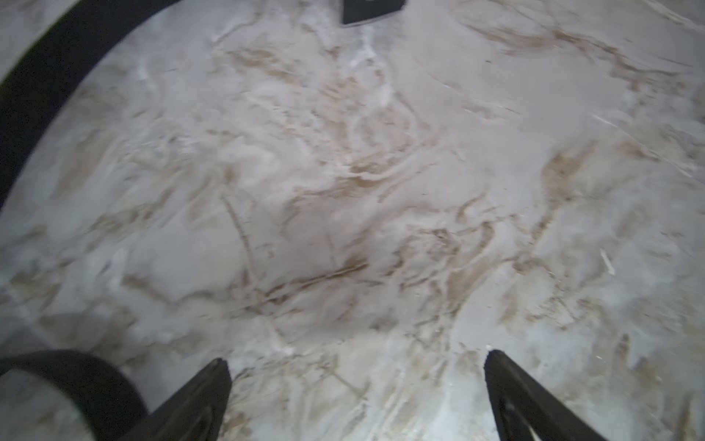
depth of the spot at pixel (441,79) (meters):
0.216
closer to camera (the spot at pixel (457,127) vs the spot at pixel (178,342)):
spot at pixel (178,342)
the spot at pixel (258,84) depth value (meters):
0.216
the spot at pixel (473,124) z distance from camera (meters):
0.207
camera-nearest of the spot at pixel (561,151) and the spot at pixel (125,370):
spot at pixel (125,370)
